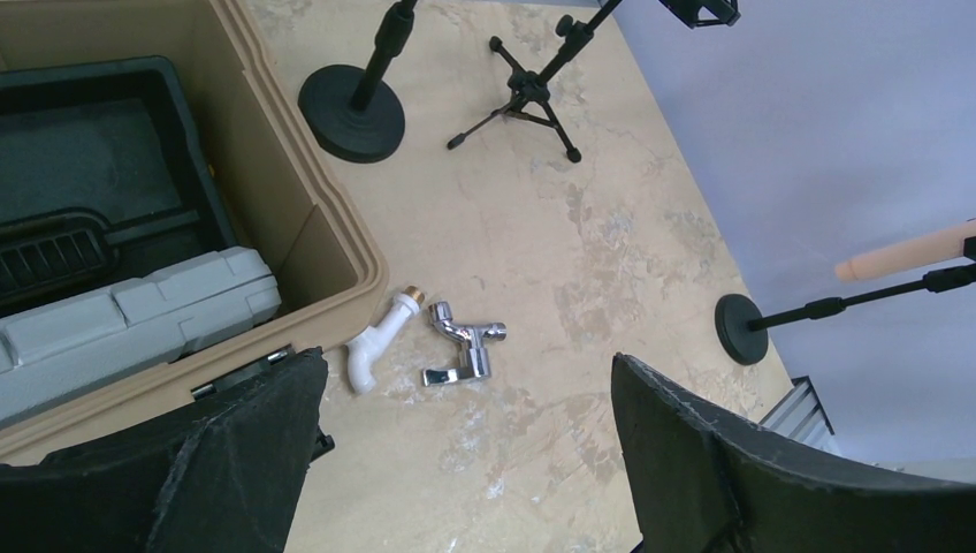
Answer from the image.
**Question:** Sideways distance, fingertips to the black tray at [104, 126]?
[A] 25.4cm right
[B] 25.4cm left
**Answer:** [B] 25.4cm left

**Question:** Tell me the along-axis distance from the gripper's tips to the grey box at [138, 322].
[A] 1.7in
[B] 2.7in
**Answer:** [B] 2.7in

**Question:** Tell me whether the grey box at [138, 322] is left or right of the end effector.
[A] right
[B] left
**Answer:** [B] left

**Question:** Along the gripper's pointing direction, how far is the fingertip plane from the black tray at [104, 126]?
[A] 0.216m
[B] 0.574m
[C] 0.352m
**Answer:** [A] 0.216m

